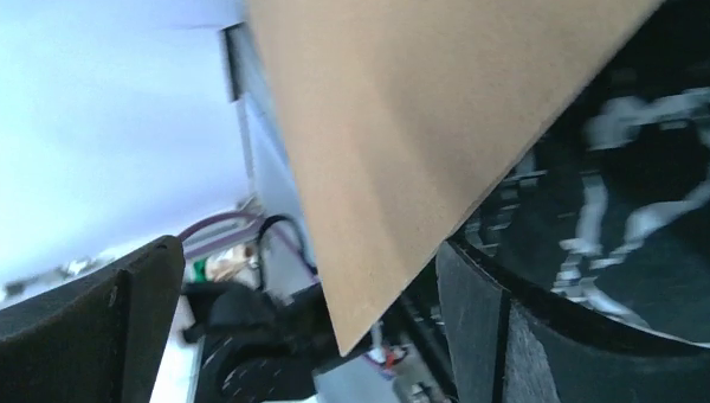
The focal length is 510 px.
Of point [120, 379] and point [704, 334], the one with the larger depth is point [704, 334].
Relative to the camera, point [662, 292] sits at a depth of 156 millimeters.
The photo places point [25, 385] at a depth of 70 millimeters.
Point [539, 377] sits 79 millimeters from the camera.
Point [107, 178] appears at a camera distance of 586 millimeters.
